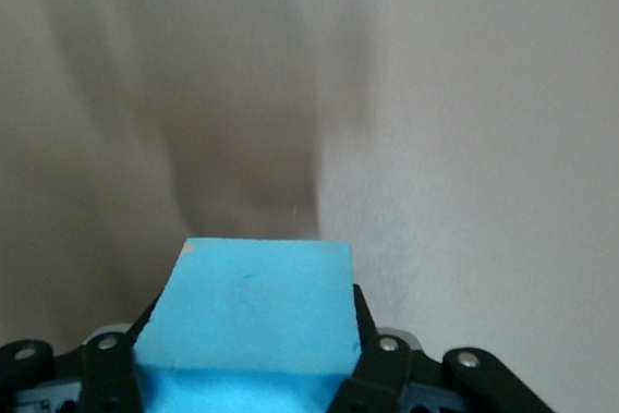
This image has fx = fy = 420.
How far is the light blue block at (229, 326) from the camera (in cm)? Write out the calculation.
Physical span ~ 6.2 cm
Edge pixels: (145, 326), (356, 326)
Span in pixels = 356 - 145 = 211 px
Depth = focal length * physical span / span in pixels = 420 * 6.2 / 211 = 12.3 cm
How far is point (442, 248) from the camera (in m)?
0.217
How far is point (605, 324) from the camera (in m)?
0.225
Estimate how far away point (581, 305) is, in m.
0.223
